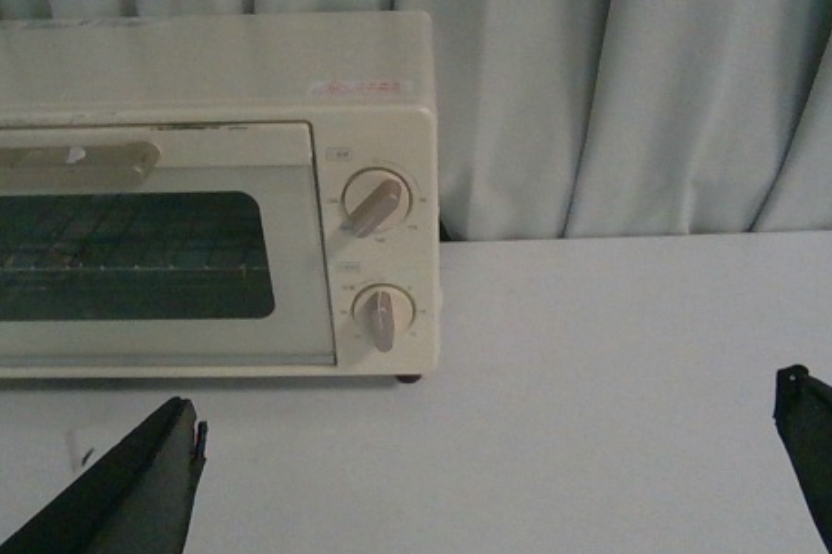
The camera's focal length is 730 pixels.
the oven at 128,187 left-right offset:
14.2 centimetres to the left
